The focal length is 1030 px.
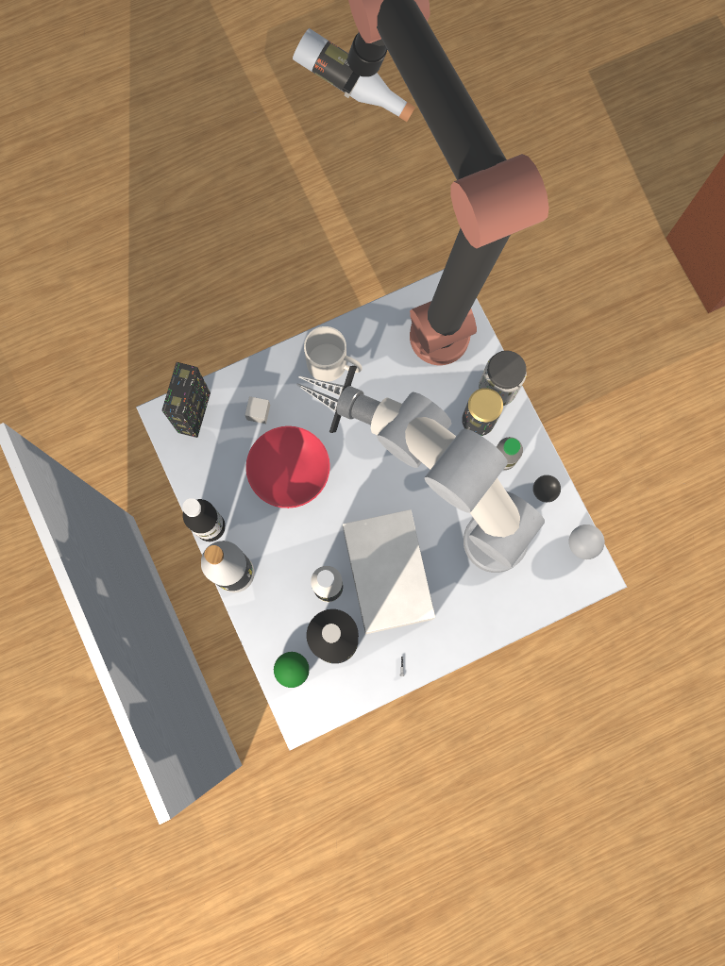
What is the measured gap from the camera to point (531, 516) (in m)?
1.80

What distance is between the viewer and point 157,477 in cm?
293.8

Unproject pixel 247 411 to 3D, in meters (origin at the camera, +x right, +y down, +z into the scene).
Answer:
(-0.223, -0.139, 2.003)

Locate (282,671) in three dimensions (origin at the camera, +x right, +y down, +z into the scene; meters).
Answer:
(-0.146, 0.345, 1.886)

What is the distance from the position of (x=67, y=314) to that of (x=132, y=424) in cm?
39.3

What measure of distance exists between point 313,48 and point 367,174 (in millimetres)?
1324

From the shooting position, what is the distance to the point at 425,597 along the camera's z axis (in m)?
1.89

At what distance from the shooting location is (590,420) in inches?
117.18

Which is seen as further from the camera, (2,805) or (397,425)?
(2,805)

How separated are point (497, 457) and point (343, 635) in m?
0.38

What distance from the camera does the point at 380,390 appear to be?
2053mm

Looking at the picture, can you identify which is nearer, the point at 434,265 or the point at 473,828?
the point at 473,828

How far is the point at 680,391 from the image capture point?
2994mm

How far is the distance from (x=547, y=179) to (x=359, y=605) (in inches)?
67.91

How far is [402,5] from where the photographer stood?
5.023 ft

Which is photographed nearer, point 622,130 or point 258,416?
point 258,416

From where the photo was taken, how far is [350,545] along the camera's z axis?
191.0 cm
